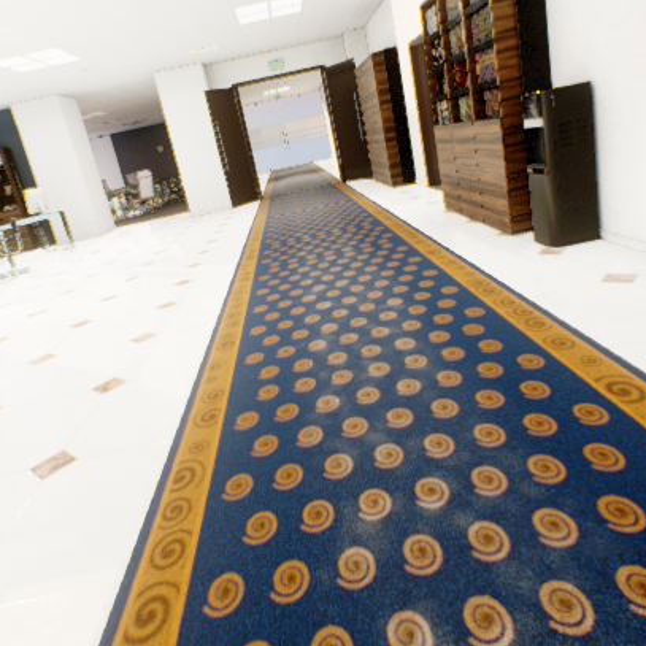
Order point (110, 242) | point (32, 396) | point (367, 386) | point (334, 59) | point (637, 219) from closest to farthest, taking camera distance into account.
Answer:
point (367, 386)
point (32, 396)
point (637, 219)
point (110, 242)
point (334, 59)

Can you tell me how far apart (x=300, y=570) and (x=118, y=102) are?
45.7 feet

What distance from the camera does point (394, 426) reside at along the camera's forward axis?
6.60 ft

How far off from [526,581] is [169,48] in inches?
355

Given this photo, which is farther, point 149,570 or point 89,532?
point 89,532

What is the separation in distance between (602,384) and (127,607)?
70.0 inches

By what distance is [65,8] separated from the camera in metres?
5.18

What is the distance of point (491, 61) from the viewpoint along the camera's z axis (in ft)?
13.1

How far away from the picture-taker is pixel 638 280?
2896mm

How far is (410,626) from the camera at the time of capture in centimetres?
126

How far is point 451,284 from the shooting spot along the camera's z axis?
340 cm

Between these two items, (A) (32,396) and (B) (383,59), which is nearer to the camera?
(A) (32,396)

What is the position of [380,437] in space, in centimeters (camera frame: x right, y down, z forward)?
(21, 42, 196)

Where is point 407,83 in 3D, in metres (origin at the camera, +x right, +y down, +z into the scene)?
(1.32, -3.80, 7.76)

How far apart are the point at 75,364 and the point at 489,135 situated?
3.65m

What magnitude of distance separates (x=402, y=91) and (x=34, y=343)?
22.1 feet

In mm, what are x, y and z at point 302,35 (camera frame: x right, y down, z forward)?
(-401, -5563, 9330)

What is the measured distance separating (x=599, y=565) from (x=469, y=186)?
4.18 m

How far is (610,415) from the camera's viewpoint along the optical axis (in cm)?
183

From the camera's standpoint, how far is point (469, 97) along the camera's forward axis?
182 inches

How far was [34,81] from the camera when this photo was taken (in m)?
8.26

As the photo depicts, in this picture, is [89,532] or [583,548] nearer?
[583,548]

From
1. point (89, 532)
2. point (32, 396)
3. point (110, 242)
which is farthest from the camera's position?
point (110, 242)
